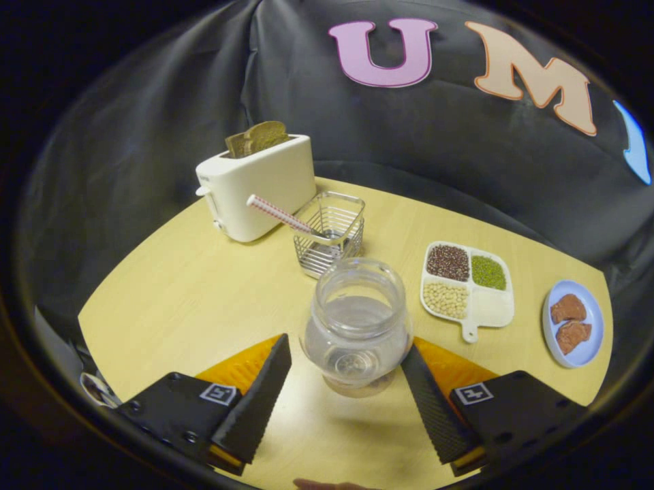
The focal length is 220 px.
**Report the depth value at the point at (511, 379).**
0.053 m

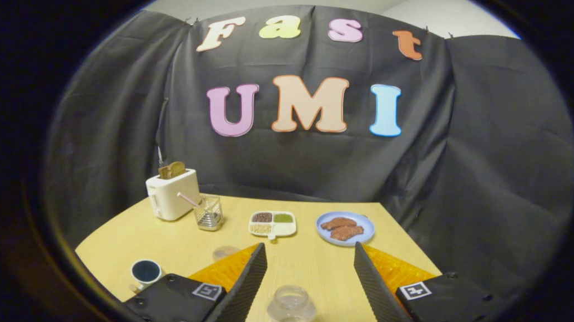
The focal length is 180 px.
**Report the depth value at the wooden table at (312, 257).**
0.389 m

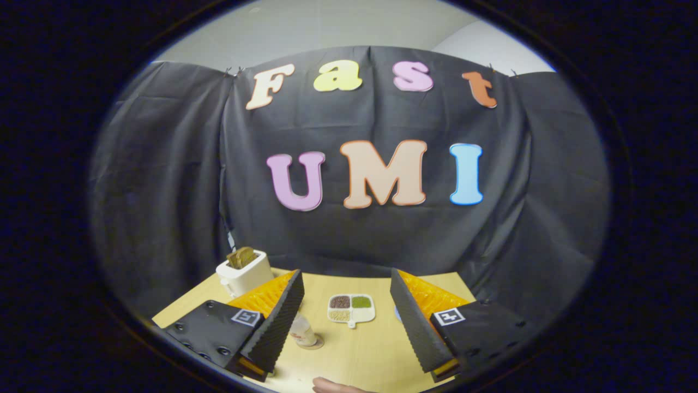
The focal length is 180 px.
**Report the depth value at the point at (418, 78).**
0.570 m

